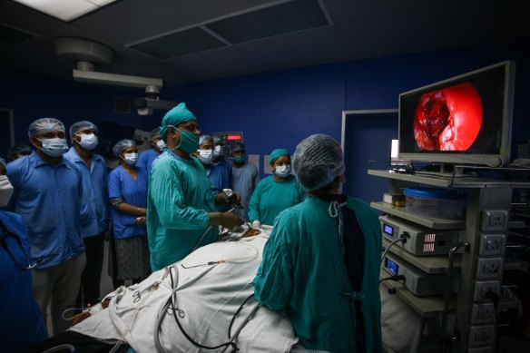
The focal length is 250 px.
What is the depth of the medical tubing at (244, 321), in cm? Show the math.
Edge pixels: (258, 303), (228, 341)
True size ≈ 18.9 cm
Apparent size = √((258 - 228)² + (341 - 303)²) = 48 px
Depth = focal length · true size / apparent size = 250 · 18.9 / 48 = 98.4 cm
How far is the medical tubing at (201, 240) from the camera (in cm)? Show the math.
Edge pixels: (211, 225), (193, 251)
True size ≈ 17.9 cm
Apparent size = √((211 - 193)² + (251 - 225)²) = 32 px
Depth = focal length · true size / apparent size = 250 · 17.9 / 32 = 139.8 cm
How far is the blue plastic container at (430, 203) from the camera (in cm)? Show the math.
Edge pixels: (404, 200), (465, 205)
True size ≈ 31.0 cm
Apparent size = √((465 - 404)² + (205 - 200)²) = 61 px
Depth = focal length · true size / apparent size = 250 · 31.0 / 61 = 127.0 cm
